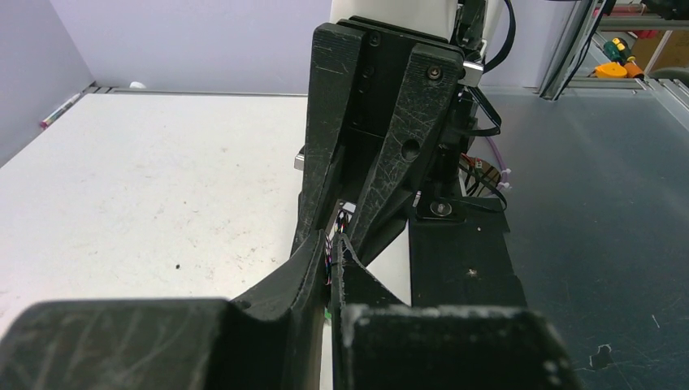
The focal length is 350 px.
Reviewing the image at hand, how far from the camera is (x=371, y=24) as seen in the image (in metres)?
0.17

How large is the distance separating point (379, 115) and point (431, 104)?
0.03 metres

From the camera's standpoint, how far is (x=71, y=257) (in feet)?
1.55

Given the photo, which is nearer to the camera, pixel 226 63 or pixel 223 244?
pixel 223 244

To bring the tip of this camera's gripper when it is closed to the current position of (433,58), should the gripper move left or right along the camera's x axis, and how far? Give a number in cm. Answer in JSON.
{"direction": "right", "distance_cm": 4.3}

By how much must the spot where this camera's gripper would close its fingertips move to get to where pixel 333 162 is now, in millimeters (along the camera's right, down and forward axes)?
(1, -34, 16)

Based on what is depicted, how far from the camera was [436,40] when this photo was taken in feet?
0.53

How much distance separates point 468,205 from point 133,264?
18.40 inches

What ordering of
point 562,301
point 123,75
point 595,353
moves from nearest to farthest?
point 595,353
point 562,301
point 123,75

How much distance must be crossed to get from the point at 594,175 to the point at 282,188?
49.7 centimetres

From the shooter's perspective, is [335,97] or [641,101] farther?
[641,101]

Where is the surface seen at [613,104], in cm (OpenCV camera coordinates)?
(54.2, -19.0, 69.4)

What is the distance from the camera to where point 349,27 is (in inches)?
6.37

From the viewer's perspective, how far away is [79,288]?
43.8 centimetres

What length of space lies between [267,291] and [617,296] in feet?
1.58

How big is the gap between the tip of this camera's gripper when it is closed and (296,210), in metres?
0.37

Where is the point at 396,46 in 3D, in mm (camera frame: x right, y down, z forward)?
(24, -69, 159)

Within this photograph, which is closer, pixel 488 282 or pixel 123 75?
pixel 488 282

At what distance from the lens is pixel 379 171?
15.7cm

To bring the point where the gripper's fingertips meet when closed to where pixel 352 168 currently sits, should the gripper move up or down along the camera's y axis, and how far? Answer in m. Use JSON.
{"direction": "up", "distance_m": 0.034}

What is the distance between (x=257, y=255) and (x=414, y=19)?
37.3cm

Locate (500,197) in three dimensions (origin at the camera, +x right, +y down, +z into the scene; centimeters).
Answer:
(23.3, -0.4, 51.8)

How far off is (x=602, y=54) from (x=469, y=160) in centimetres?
64.2

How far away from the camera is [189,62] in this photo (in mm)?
790

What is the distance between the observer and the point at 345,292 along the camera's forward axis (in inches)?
3.28

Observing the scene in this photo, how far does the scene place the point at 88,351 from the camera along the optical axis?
31 mm

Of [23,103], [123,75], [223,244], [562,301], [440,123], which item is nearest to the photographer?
[440,123]
